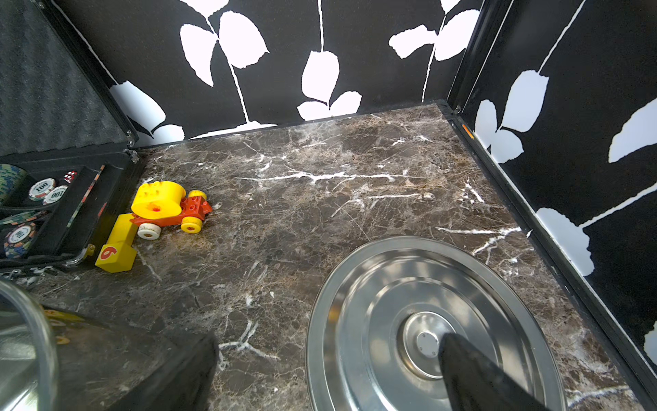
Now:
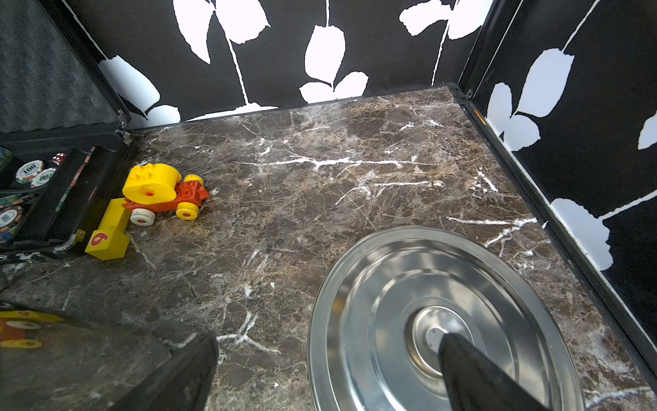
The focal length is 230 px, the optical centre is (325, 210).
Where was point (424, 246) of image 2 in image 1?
[416, 255]
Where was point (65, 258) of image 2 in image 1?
[75, 271]
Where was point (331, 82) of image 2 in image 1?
[326, 101]
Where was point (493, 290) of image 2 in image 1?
[480, 296]
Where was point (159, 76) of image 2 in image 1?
[165, 99]
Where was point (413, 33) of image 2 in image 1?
[402, 56]
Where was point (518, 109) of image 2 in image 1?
[503, 124]
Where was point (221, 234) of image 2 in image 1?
[223, 246]
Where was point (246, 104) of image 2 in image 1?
[247, 122]
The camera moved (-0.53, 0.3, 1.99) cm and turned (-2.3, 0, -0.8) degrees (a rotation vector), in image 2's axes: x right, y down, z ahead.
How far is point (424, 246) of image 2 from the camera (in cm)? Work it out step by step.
Match in image 1: (416, 255)
Lens distortion: small
With the camera's turn undone = (416, 255) rotated by (2.3, 0, 0.8) degrees = (415, 247)
Parallax in x = 415 - 424 = -9 px, too small to triangulate
Depth by eye ≈ 29.5 cm
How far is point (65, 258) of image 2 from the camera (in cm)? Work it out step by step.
Match in image 1: (75, 271)
Lens distortion: small
With the camera's turn undone = (75, 271) rotated by (2.3, 0, 0.8) degrees = (77, 258)
Parallax in x = 77 - 65 = 12 px
Pixels from centre = 77 - 325 = -248 px
Depth = (focal length × move right - pixels from centre × move ahead) / parallax = (230 × (-0.53) - (-248) × 1.99) / 12 = (-121.9 - (-493.52)) / 12 = 371.62 / 12 = 31.0 cm
